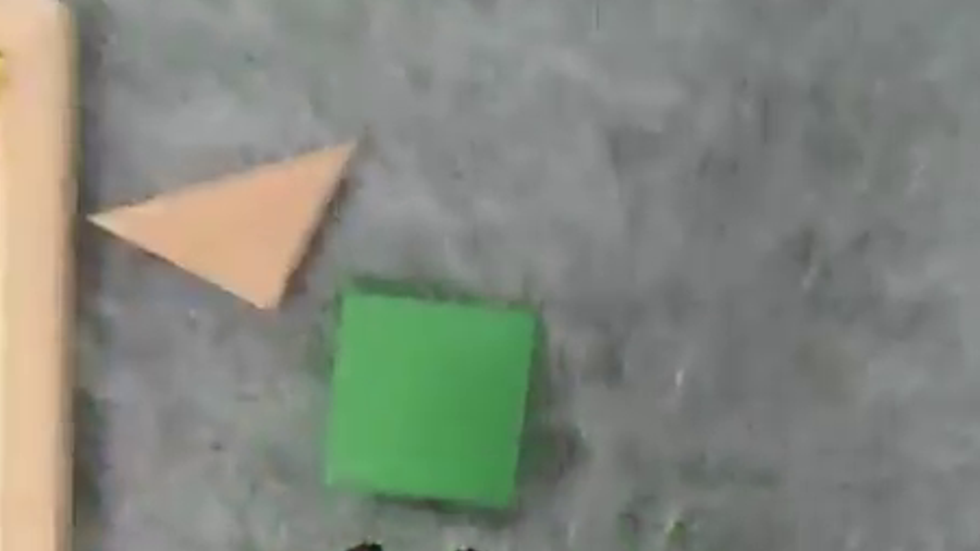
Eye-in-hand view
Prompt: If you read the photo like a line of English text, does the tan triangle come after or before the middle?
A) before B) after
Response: A) before

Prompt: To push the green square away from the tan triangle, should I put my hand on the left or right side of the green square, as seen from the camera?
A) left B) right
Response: A) left

